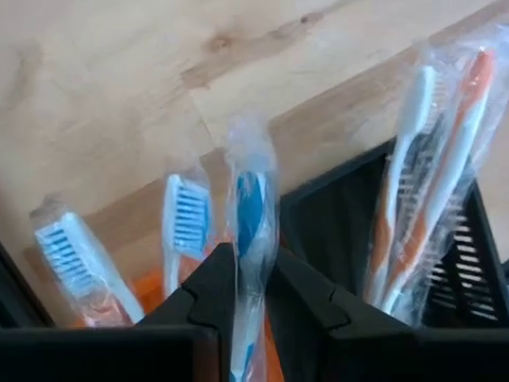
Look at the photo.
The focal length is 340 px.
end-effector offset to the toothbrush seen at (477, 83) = 0.102 m right, then 0.050 m up, then 0.057 m forward.
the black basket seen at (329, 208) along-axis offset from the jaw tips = 0.112 m.
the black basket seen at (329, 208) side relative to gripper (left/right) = Right.
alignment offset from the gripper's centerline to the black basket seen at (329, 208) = 0.064 m right, then 0.030 m down.
